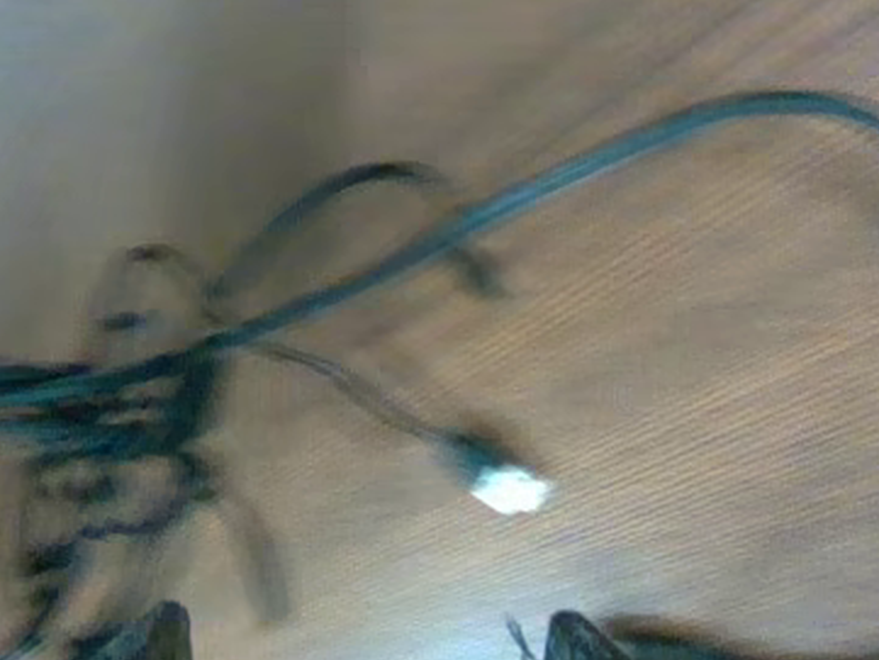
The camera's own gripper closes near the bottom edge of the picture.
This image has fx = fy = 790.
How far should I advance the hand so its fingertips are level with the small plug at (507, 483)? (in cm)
Something like 14.7 cm.
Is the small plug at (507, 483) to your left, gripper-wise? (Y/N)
N.
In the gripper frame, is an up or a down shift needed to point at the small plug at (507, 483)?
It's down.
